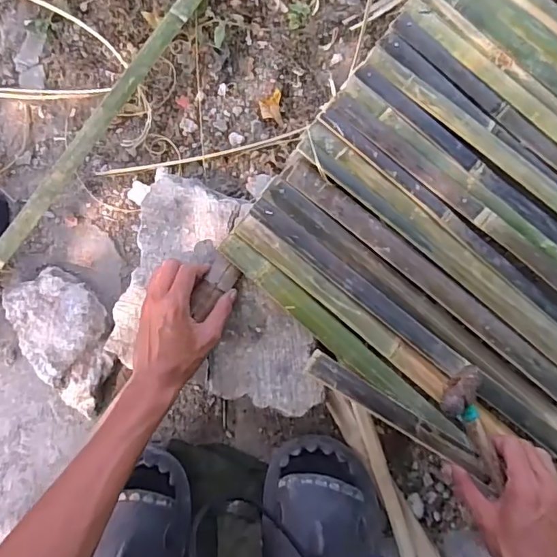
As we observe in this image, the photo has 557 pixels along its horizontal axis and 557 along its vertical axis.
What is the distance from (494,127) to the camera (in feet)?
2.116

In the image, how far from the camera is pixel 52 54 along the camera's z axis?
0.644 m

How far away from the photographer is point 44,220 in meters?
0.650

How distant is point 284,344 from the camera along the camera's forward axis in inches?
23.98

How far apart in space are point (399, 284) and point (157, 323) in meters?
0.286

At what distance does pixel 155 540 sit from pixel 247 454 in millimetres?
144

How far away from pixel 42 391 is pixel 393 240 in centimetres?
49.2

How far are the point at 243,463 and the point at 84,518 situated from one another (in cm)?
26.6

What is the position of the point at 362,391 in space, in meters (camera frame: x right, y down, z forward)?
(0.093, 0.125, 0.582)

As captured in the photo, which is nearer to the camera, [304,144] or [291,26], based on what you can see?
[304,144]

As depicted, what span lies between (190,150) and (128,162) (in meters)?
0.090

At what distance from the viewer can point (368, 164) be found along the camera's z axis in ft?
2.009

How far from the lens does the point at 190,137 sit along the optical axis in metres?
0.664

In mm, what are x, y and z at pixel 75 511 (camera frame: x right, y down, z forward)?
(-169, 190, 421)

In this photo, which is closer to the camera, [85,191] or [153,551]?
[153,551]

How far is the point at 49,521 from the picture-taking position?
1.339ft

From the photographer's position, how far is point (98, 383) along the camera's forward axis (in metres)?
0.619

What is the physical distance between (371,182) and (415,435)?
296mm

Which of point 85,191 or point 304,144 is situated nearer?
point 304,144

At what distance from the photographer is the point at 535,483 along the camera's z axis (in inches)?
20.43

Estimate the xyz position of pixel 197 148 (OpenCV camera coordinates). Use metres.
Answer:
(-0.113, -0.182, 0.663)
